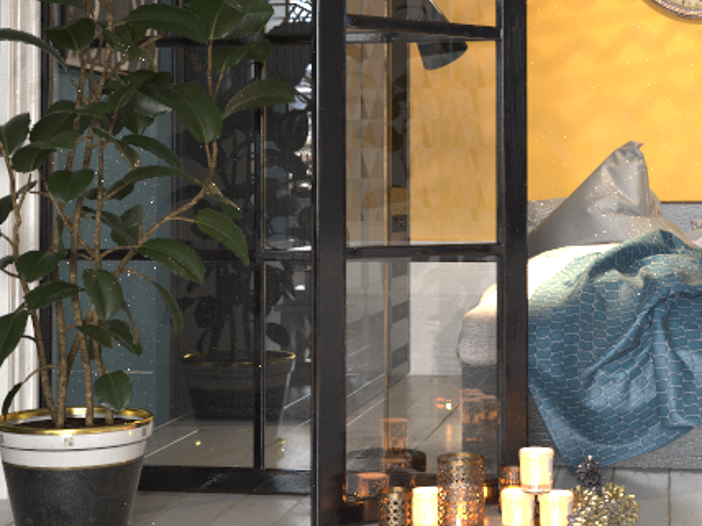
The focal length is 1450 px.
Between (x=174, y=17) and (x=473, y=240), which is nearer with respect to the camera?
(x=174, y=17)

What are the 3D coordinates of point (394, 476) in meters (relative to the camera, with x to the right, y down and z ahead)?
(0.11, 0.51, 3.56)

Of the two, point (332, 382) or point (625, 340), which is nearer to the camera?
point (332, 382)

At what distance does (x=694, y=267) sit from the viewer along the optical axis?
4.34 meters

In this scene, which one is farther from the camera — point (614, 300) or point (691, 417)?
point (614, 300)

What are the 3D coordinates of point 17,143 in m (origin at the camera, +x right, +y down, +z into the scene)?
(-0.74, -0.27, 3.25)

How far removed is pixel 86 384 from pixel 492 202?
1105 mm

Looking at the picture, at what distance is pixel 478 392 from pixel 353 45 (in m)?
0.94

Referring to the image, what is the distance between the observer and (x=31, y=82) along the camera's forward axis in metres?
3.98

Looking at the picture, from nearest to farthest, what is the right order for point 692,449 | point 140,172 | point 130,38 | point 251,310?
point 140,172, point 130,38, point 251,310, point 692,449

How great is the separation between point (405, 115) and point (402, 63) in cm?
13

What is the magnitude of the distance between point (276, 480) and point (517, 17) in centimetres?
138

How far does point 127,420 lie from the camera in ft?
11.4

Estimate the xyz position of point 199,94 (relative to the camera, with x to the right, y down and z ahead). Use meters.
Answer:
(-0.36, -0.40, 3.45)

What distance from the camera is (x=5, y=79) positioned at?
3888mm

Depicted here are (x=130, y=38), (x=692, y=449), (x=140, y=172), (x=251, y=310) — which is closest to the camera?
(x=140, y=172)

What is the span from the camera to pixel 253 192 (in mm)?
3915

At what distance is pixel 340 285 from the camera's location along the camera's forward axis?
3.44 metres

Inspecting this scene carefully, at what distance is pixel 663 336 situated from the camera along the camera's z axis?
407cm

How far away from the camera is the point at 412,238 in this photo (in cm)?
356

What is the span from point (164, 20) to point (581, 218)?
240cm

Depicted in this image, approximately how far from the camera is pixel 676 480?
4.04m

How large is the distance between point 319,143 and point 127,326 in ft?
2.09
